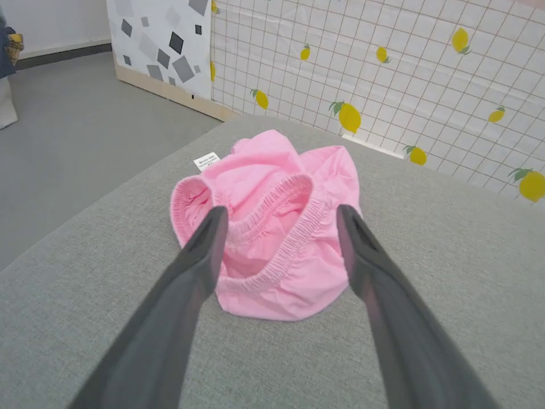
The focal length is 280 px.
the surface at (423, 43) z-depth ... 0.72 m
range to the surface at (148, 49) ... 1.13 m
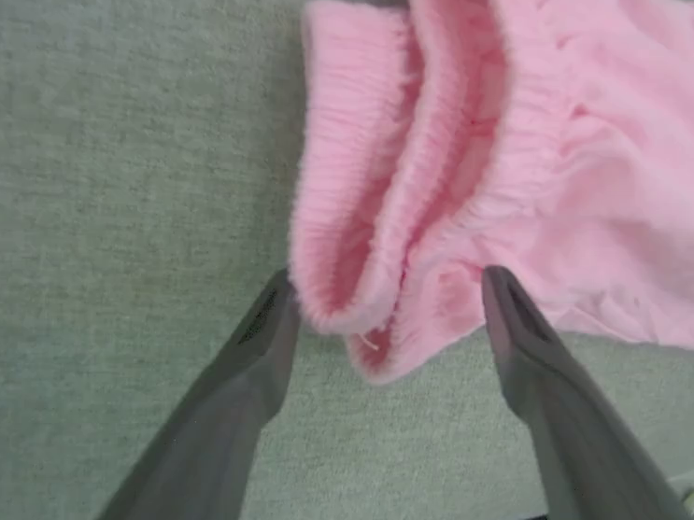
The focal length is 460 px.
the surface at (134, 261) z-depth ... 0.11 m
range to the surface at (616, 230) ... 0.14 m
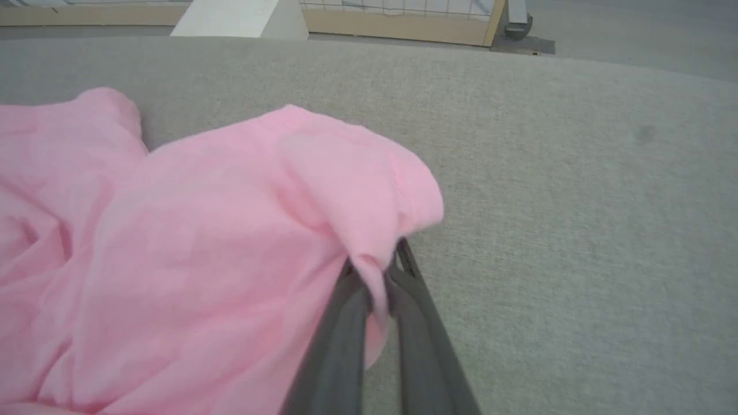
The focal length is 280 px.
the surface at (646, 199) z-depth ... 0.16 m
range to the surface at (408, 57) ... 0.22 m
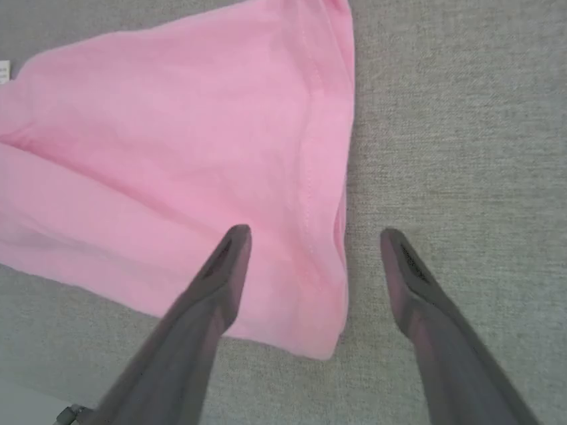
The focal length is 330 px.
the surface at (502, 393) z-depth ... 0.06 m
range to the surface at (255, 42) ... 0.14 m
